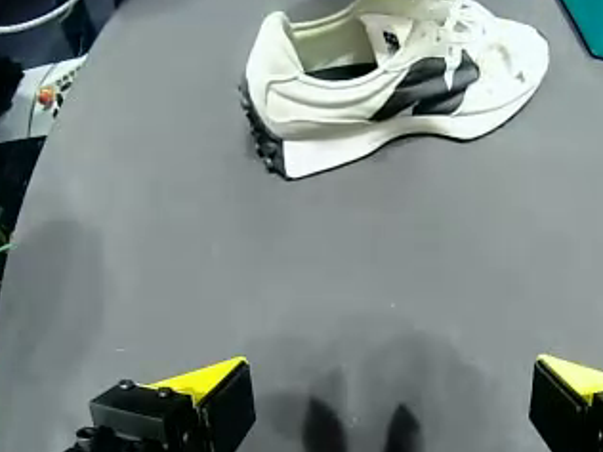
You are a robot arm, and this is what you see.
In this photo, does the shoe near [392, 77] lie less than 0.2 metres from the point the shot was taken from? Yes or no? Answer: no
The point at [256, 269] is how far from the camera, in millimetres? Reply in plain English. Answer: From the lens, the point at [256, 269] is about 293 millimetres away.
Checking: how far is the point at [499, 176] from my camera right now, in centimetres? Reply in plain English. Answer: The distance between the lens and the point at [499, 176] is 30.8 centimetres.
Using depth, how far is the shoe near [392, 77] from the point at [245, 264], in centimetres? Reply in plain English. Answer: The distance from the shoe near [392, 77] to the point at [245, 264] is 16.9 centimetres.
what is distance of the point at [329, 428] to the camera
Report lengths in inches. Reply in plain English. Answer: The camera sees the point at [329, 428] at a depth of 9.5 inches.
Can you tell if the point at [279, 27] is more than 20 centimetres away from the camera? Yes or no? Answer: yes
